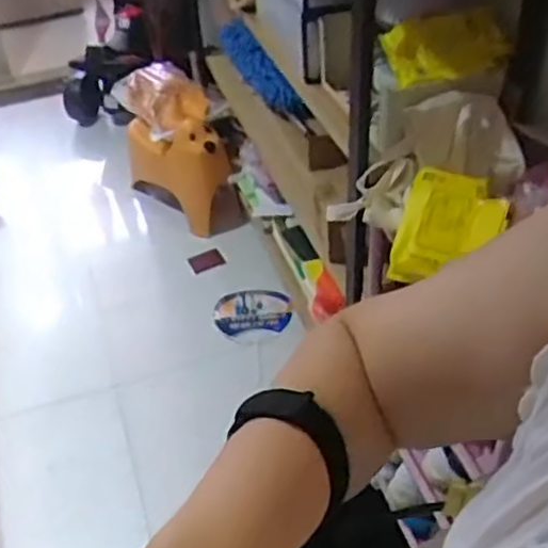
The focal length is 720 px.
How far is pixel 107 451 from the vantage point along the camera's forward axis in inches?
74.45

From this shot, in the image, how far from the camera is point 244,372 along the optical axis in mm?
2007

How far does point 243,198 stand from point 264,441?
206.8cm

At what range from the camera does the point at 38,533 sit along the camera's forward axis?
1813 mm

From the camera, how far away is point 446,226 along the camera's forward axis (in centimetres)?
104.4

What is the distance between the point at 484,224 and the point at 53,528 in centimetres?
135.6

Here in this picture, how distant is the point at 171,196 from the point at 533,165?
5.503 ft

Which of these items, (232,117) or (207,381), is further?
(232,117)

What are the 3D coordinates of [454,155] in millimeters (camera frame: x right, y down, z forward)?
(286, -188, 1141)

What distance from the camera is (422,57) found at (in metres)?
1.152

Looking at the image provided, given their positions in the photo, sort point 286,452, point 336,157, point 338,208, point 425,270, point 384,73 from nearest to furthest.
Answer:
point 286,452 < point 425,270 < point 338,208 < point 384,73 < point 336,157

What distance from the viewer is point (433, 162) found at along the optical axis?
115.2cm

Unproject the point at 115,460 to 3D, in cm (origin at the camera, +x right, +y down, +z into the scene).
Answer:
(-41.2, 48.4, 189.1)

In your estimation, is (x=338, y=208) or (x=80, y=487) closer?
(x=338, y=208)

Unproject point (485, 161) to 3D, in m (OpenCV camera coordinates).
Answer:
(0.344, -0.183, 1.174)

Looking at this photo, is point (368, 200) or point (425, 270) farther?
point (368, 200)

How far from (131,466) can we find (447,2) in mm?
1357

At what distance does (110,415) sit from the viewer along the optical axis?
190.8 centimetres

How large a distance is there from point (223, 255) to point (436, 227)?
1420mm

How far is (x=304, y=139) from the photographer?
2.114m

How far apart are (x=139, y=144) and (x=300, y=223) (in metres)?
0.643

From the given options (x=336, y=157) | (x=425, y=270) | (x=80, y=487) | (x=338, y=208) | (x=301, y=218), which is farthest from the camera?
(x=301, y=218)

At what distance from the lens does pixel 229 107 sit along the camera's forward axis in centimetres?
242.1
